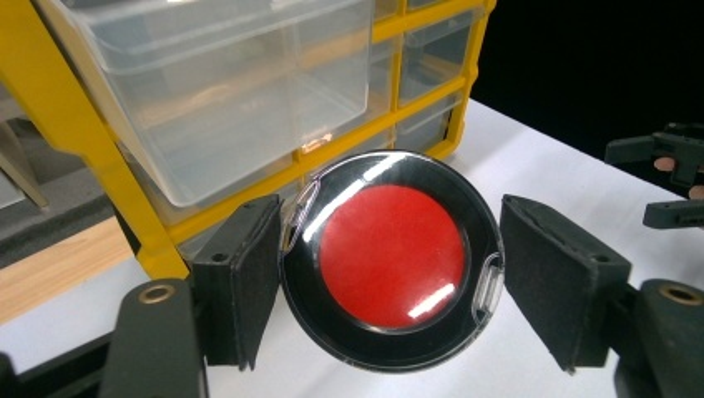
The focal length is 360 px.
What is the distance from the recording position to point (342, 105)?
0.630 feet

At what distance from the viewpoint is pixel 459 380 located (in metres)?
0.304

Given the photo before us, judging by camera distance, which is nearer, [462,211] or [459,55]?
[462,211]

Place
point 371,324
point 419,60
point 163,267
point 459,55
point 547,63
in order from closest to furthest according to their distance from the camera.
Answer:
point 371,324 → point 163,267 → point 419,60 → point 459,55 → point 547,63

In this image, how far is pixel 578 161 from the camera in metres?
0.506

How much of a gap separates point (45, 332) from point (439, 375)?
35.8cm

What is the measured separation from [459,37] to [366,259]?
14.97 inches

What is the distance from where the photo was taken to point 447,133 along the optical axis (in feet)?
1.604

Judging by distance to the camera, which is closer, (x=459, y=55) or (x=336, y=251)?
(x=336, y=251)

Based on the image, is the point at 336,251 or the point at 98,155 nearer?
the point at 336,251

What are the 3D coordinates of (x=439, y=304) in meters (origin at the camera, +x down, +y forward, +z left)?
(0.024, 0.081, -0.020)

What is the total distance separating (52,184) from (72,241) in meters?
1.253

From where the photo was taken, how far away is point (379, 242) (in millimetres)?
84

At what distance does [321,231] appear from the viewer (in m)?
0.084

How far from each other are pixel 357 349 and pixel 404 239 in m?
0.026

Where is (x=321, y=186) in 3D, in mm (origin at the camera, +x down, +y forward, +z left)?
(-3, 87, 7)

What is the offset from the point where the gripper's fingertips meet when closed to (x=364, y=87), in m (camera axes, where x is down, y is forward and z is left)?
(-0.068, 0.084, 0.003)

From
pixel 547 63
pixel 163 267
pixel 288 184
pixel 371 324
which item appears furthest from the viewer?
pixel 547 63

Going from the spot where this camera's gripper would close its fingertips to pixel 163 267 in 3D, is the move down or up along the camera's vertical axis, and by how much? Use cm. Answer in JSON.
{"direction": "down", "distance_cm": 4.4}

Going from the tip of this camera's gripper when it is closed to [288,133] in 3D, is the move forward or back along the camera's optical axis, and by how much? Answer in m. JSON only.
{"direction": "forward", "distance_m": 0.063}

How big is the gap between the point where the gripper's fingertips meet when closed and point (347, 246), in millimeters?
31

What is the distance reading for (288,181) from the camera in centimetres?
31.3

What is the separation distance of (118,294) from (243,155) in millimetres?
290

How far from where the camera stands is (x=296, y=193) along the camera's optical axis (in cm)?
32.6

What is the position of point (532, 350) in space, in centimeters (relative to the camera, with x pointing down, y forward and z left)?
(13.8, 32.1, -16.4)

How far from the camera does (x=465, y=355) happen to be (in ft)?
1.044

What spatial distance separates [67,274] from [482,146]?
1.799 feet
